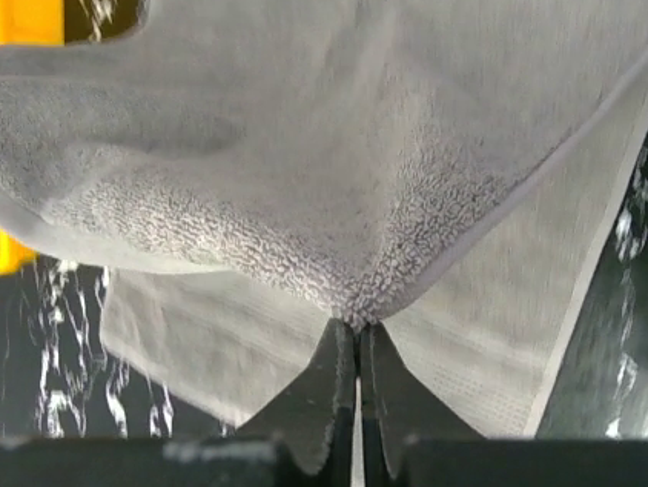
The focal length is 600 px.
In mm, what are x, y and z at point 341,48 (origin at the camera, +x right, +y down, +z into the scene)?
(11, -117, 362)

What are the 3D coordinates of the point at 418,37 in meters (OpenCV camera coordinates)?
(0.052, -0.114, 0.331)

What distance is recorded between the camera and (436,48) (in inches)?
12.76

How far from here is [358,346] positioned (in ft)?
0.40

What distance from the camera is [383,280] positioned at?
0.14 m

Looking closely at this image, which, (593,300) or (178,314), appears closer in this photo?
(593,300)

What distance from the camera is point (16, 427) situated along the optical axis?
0.60m

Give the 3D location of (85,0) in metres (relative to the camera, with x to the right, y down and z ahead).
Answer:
(-0.191, -0.195, 0.496)

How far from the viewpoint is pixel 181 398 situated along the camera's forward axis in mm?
466

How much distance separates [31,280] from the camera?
1.856ft

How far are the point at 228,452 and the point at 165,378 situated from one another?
1.527ft

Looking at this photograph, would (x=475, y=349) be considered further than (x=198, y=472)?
Yes

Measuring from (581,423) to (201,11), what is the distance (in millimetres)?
351

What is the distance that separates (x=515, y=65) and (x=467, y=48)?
0.094ft

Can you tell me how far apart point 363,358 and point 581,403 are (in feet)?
0.76

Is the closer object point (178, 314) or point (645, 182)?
point (645, 182)

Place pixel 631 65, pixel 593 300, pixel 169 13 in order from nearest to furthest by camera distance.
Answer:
pixel 631 65, pixel 593 300, pixel 169 13

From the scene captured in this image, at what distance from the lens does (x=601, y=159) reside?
288 mm

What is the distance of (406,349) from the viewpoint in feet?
1.17

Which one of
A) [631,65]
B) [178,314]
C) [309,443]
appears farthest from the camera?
[178,314]

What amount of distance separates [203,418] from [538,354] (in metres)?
0.26

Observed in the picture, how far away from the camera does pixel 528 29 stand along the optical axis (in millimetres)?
297

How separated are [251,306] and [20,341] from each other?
290 mm
